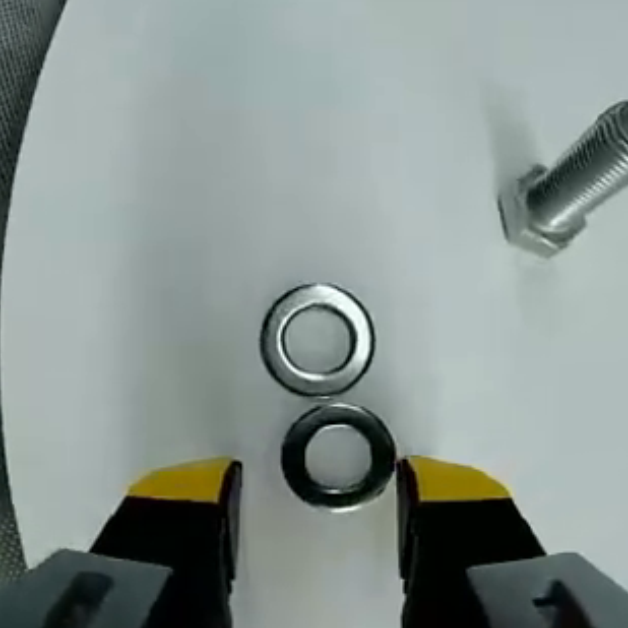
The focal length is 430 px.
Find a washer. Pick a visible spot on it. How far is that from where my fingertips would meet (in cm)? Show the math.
Where the fingertips would meet: at (336, 448), depth ≈ 12.8 cm
Washer: at (320, 295), depth ≈ 14.0 cm
Forward = object depth − fingertip depth = 14.0 − 12.8 = 1.2 cm
Right of the fingertips ≈ -0.5 cm
Down from the fingertips ≈ -4.8 cm
Distance = √(forward² + right² + down²) = √(1.2² + (-0.5)² + (-4.8)²) = 5.0 cm
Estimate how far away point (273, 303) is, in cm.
14.2
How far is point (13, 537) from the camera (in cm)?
14.4
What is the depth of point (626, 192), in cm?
14.5
